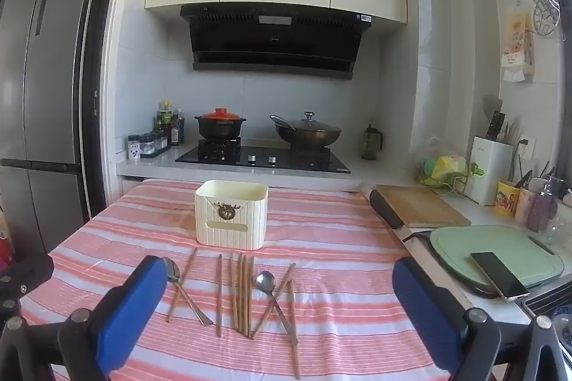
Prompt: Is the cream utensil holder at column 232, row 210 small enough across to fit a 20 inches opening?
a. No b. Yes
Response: b. Yes

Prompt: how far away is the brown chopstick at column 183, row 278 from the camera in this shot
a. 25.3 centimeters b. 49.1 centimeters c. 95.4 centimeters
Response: b. 49.1 centimeters

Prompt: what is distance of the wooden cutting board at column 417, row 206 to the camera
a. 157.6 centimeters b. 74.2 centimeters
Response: b. 74.2 centimeters

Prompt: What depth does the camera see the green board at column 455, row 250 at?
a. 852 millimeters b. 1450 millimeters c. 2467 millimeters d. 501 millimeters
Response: d. 501 millimeters

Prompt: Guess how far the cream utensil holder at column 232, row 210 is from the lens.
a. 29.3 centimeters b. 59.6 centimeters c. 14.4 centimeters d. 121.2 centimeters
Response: b. 59.6 centimeters

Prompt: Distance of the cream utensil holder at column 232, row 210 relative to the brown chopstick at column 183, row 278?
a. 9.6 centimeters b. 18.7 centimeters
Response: b. 18.7 centimeters

